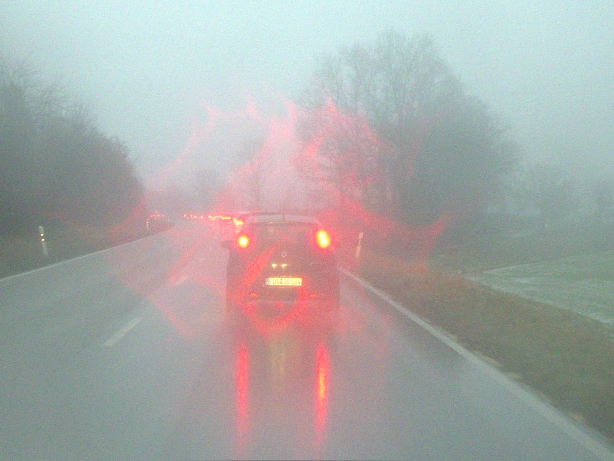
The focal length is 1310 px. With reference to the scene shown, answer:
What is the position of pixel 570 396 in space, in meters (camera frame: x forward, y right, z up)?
(10.96, 2.18, -1.37)

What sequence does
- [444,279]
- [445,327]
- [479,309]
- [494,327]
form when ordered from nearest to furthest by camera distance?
[494,327] → [445,327] → [479,309] → [444,279]

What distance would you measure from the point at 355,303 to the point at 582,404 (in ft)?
26.0

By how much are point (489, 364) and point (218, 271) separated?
18.6 ft

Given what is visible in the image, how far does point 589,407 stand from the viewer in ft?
32.8

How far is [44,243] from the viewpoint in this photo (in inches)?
1555

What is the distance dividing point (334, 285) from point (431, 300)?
4414 millimetres

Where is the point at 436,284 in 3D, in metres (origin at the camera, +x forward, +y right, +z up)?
(25.38, 2.50, -1.02)

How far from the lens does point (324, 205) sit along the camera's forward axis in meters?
18.1

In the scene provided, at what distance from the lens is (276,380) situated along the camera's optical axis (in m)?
18.1

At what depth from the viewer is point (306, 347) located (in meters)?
18.2

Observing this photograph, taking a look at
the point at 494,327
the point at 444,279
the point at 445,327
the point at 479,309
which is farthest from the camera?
the point at 444,279

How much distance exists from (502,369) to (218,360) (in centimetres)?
597

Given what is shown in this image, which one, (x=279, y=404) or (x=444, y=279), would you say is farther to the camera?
(x=444, y=279)

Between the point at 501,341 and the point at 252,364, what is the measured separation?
422cm

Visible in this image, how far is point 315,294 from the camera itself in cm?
1820

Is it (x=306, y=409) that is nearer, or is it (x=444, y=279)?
(x=306, y=409)

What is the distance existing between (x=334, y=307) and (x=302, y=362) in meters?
0.87

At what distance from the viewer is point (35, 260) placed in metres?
39.1

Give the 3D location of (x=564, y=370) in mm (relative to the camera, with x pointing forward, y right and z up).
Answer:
(11872, 2320, -1253)

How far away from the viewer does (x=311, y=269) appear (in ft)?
59.7

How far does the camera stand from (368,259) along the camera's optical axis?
59.7 ft

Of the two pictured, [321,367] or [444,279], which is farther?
[444,279]
